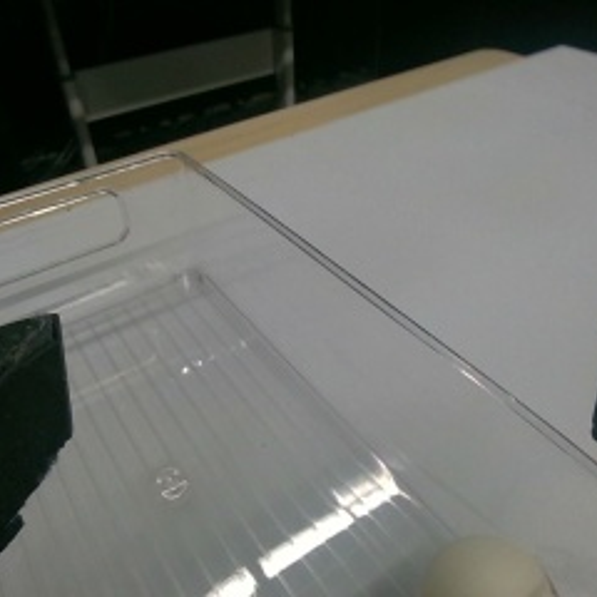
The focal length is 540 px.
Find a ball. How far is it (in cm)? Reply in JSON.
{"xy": [488, 573], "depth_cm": 15.0}
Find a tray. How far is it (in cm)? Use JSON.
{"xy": [254, 287], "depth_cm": 32.0}
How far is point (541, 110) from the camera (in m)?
0.502
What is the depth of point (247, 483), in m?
0.221
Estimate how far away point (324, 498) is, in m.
0.215
